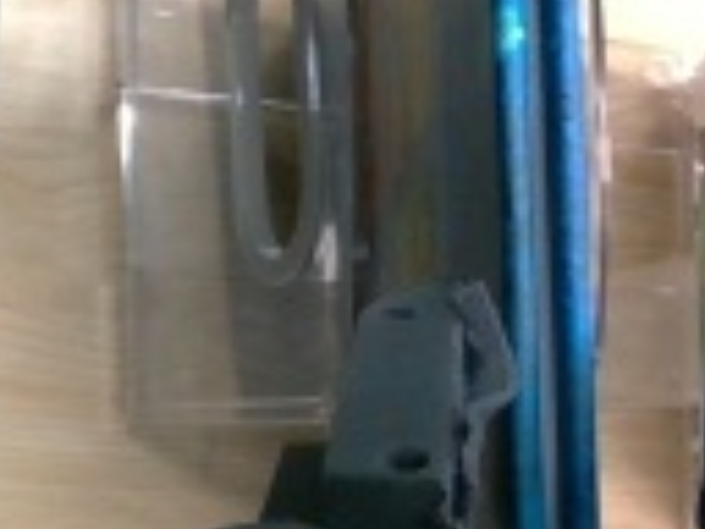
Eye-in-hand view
Q: What's the camera-distance offset of pixel (685, 140) beyond pixel (8, 493)? Report lengths in centimetres. Round it.
A: 8 centimetres
Q: Please tell me the depth of pixel (195, 305) as seen from the camera. Report lengths in centimetres. Round it.
A: 37 centimetres
Q: Compute the depth of pixel (79, 146) in camera coordinates. Report lengths in centimetres. Round it.
A: 37 centimetres
Q: How far apart, point to point, are pixel (195, 305) and pixel (8, 493)? Report lengths in centimetres. Round it.
A: 8 centimetres
Q: What distance separates pixel (300, 432) from the camera? Report lengths in centimetres. Round it.
A: 39 centimetres
Q: depth of pixel (228, 300)
Report lengths in centimetres. Round it.
A: 38 centimetres
Q: What's the distance to pixel (327, 355) from the camera position? Report lengths in centimetres. Round it.
A: 39 centimetres
